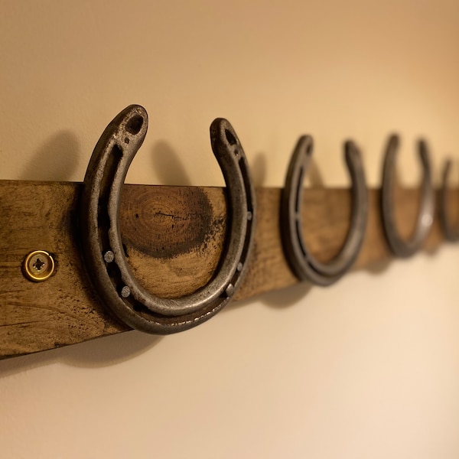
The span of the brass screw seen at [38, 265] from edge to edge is 1.8 cm.
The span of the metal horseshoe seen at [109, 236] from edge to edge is 13.1 cm.
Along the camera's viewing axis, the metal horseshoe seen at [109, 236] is 41.5 cm out.
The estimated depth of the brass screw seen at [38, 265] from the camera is 40.0 cm.
